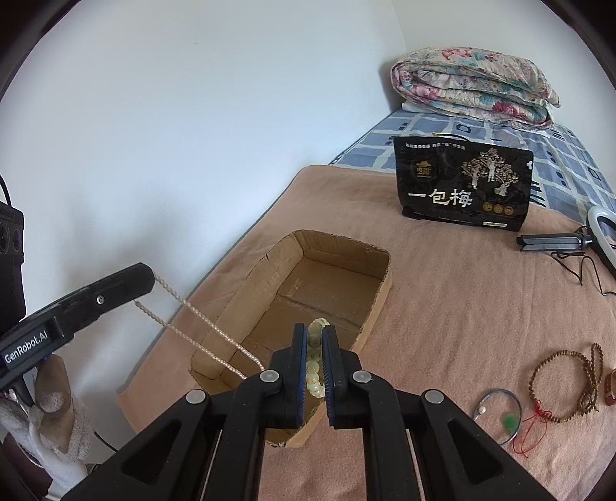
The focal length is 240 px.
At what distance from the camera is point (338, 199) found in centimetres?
49.0

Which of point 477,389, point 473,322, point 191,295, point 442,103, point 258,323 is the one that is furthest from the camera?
point 442,103

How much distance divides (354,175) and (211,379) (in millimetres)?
506

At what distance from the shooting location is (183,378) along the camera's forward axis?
1.064 feet

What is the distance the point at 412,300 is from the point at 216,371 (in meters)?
0.292

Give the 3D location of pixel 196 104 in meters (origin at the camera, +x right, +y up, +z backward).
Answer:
(-0.214, 0.307, -0.331)

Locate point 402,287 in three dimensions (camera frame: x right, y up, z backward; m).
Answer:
(0.130, -0.028, -0.317)

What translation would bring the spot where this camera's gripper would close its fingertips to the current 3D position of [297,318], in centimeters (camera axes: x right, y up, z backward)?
(-1.9, -3.6, -20.1)

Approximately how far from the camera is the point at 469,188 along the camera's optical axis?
0.987 feet

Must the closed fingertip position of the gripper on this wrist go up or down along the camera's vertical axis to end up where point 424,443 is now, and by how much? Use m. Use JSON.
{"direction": "down", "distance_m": 0.018}

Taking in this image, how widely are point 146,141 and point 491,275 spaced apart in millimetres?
593

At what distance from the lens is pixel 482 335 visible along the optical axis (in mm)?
231

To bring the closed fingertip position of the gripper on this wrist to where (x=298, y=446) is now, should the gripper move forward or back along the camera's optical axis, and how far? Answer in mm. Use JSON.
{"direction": "forward", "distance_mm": 84}

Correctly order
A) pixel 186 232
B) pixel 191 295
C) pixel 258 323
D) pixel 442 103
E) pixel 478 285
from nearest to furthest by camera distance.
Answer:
pixel 478 285 < pixel 258 323 < pixel 186 232 < pixel 191 295 < pixel 442 103

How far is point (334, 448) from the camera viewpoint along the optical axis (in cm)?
20.9

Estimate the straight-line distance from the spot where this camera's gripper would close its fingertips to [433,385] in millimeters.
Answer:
193

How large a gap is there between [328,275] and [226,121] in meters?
0.368

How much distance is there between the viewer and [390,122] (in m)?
0.784

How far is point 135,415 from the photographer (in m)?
0.293

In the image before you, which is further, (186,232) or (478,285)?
(186,232)

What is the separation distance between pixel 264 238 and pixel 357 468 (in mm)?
431

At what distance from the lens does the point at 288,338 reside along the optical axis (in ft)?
1.032

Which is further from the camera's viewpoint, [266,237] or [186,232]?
[266,237]

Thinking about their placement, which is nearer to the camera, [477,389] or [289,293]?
[477,389]

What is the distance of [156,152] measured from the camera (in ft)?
1.037

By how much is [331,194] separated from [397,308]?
309 mm

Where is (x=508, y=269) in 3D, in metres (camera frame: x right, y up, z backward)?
(0.302, -0.003, -0.266)
